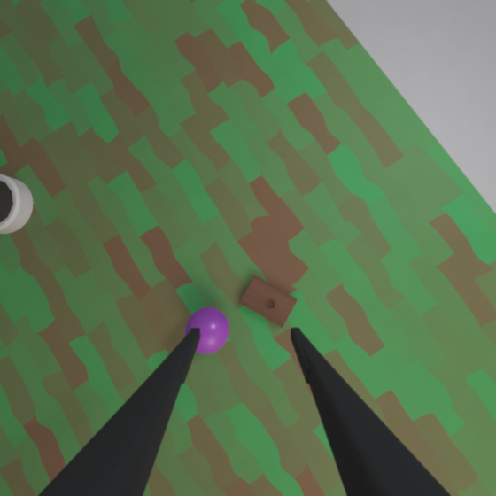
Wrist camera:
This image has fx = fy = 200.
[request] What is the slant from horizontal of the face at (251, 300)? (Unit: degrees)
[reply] 0
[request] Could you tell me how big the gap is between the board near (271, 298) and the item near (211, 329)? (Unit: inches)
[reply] 1.0
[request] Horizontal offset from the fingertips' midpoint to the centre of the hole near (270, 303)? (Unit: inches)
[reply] 1.1
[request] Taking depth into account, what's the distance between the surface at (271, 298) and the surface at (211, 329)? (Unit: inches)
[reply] 3.6
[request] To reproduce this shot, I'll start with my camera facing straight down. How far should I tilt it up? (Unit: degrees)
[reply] 4
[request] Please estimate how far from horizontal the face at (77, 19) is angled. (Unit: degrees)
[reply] 0
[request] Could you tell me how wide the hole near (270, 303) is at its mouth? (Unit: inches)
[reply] 0.6
